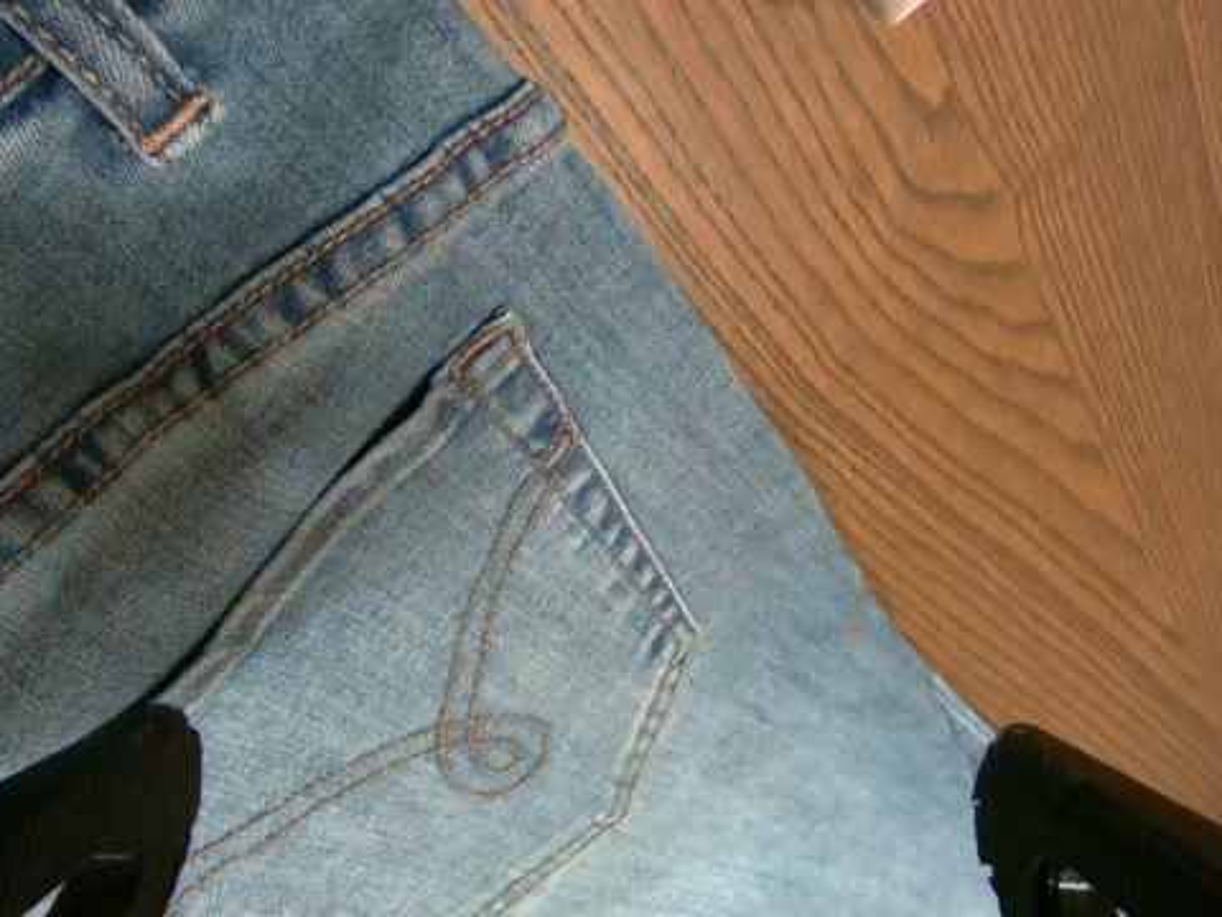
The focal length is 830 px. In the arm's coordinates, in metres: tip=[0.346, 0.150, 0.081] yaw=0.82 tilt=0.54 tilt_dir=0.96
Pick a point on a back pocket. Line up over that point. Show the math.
Back pocket: at (423, 689)
Spot straight below the gripper: (358, 479)
Offset right in the picture ≈ 0.010 m
Offset up in the picture ≈ -0.056 m
Picture right, in the arm's axes = (cos(yaw), sin(yaw)) = (cos(0.82), sin(0.82)) = (0.682, 0.731)
Picture up, in the arm's axes = (-sin(yaw), cos(yaw)) = (-0.731, 0.682)
Move = offset right · picture right + offset up · picture up = 0.010 · (0.682, 0.731) + (-0.056) · (-0.731, 0.682) = (0.048, -0.031) m
Goal = tip + move = (0.346, 0.150) + (0.048, -0.031) = (0.394, 0.119) m
Distance to move = √(0.048² + (-0.031)²) = 0.057 m
Already lined up (within 0.02 m)? 0.057 ≥ 0.02, so no
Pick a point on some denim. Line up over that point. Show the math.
Denim: at (276, 441)
Spot straight below the gripper: (358, 479)
Offset right in the picture ≈ -0.014 m
Offset up in the picture ≈ 0.011 m
Picture right, in the arm's axes = (cos(yaw), sin(yaw)) = (cos(0.82), sin(0.82)) = (0.682, 0.731)
Picture up, in the arm's axes = (-sin(yaw), cos(yaw)) = (-0.731, 0.682)
Move = offset right · picture right + offset up · picture up = -0.014 · (0.682, 0.731) + 0.011 · (-0.731, 0.682) = (-0.018, -0.003) m
Goal = tip + move = (0.346, 0.150) + (-0.018, -0.003) = (0.328, 0.147) m
Distance to move = √((-0.018)² + (-0.003)²) = 0.018 m
Already lined up (within 0.02 m)? 0.018 < 0.02, so yes
